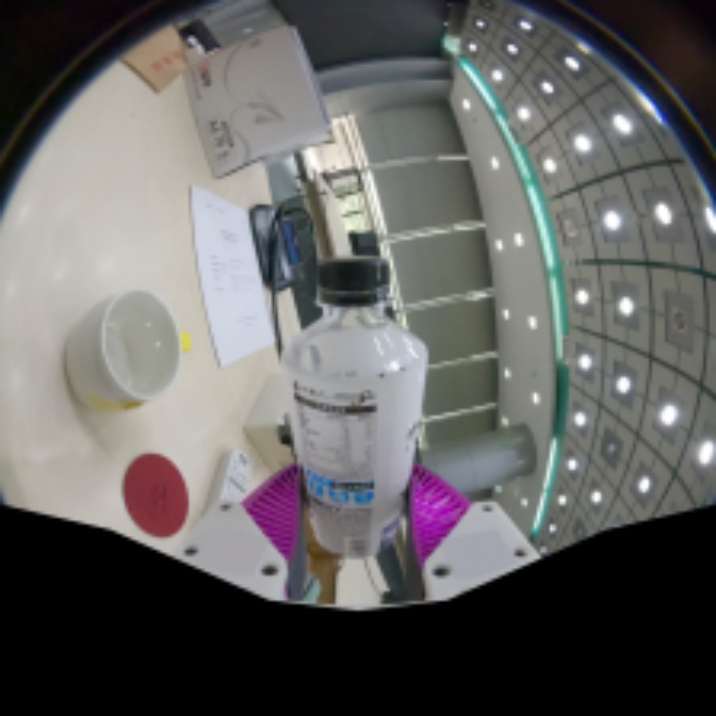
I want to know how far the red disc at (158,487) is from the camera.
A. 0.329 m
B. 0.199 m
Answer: B. 0.199 m
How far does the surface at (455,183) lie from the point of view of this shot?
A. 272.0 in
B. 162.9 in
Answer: B. 162.9 in
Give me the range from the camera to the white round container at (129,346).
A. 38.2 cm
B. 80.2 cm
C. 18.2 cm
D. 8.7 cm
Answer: C. 18.2 cm
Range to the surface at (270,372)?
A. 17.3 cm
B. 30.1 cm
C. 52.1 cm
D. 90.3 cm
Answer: C. 52.1 cm
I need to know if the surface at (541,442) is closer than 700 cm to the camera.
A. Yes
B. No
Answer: A. Yes
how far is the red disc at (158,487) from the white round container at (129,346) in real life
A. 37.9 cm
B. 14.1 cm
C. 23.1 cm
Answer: B. 14.1 cm
